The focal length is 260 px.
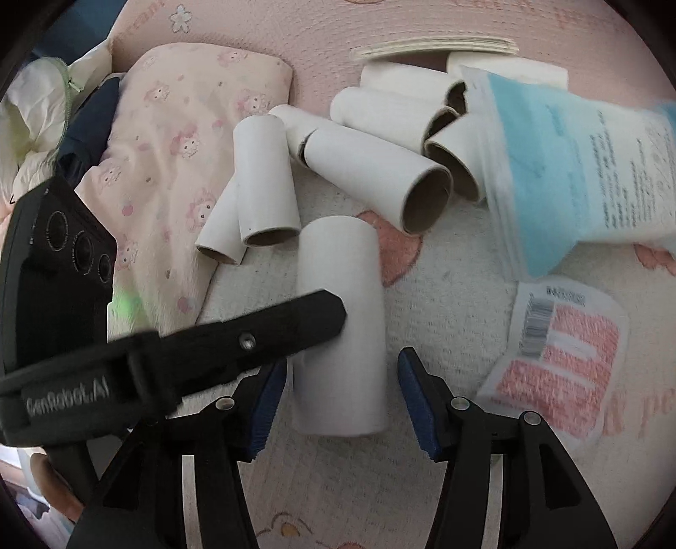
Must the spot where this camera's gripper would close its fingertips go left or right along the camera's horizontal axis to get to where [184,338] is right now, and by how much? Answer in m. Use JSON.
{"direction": "left", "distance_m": 0.044}

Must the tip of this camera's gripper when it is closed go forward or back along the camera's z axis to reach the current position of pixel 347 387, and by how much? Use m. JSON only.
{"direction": "back", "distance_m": 0.033}

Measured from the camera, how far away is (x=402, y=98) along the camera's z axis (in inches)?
5.41

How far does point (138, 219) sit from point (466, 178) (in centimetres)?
28.6

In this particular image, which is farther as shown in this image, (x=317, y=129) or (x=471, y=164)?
(x=317, y=129)

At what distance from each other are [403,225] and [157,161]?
0.270m

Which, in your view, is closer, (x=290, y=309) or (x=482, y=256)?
(x=290, y=309)

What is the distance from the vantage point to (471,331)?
0.112m

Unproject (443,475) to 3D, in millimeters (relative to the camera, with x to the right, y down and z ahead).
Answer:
(48, 89, 91)

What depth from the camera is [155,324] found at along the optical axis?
0.186 meters

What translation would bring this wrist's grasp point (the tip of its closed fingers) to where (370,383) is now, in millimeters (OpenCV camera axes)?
(11, 3, -30)

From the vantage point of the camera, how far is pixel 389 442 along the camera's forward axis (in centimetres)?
10.9

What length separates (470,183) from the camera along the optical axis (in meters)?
0.124

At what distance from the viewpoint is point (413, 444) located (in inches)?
4.09

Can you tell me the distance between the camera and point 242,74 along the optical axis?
0.216 meters

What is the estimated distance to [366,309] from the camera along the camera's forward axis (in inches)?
4.29

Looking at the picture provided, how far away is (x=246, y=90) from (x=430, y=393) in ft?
1.077

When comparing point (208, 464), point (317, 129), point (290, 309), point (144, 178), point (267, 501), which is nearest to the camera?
point (208, 464)

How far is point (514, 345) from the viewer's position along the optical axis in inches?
3.75

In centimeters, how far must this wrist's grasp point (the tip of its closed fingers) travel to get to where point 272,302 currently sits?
7.2

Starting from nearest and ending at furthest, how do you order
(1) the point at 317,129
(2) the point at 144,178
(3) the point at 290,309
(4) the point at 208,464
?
(4) the point at 208,464, (3) the point at 290,309, (1) the point at 317,129, (2) the point at 144,178

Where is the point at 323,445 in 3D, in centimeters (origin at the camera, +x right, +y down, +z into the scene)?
(-0.9, 8.7, 12.3)

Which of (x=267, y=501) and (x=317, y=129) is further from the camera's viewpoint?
(x=317, y=129)

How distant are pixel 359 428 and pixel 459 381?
51 millimetres

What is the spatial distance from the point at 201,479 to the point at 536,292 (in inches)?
5.67

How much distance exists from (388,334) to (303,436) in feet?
0.252

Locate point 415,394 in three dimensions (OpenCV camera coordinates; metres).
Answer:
(0.028, 0.041, 0.088)
